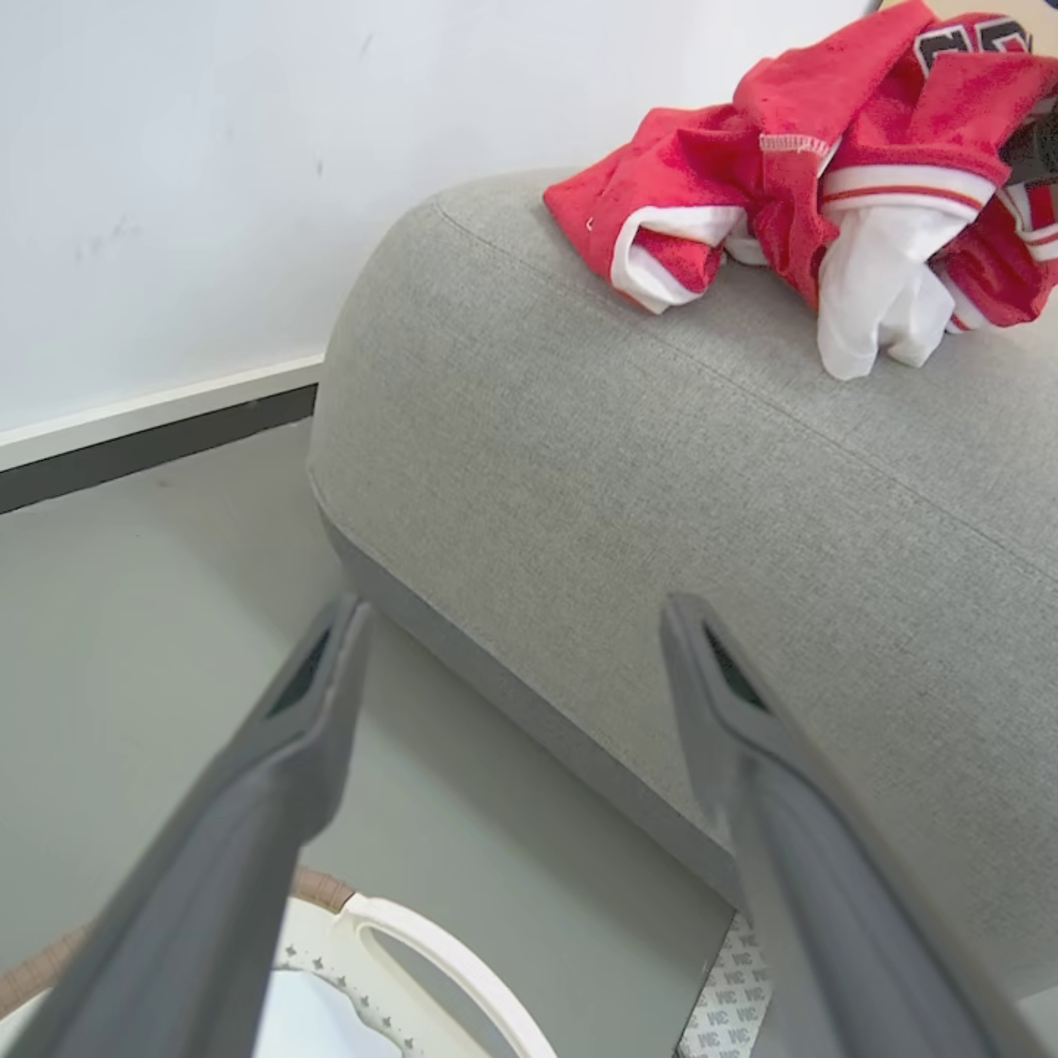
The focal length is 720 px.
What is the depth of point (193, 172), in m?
0.516
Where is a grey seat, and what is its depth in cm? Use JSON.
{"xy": [957, 534], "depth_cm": 31.0}
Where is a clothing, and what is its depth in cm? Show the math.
Pixel: (826, 178)
Endpoints: (775, 58), (901, 359)
Size in the image = sqrt((901 - 775)**2 + (359 - 58)**2) = 326 px
Physical size ~ 15.7 cm
Distance from the camera = focal length * physical size / size in the image = 720 * 15.7 / 326 = 34.7 cm
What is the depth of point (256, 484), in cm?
67.7
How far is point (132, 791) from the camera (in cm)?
43.5
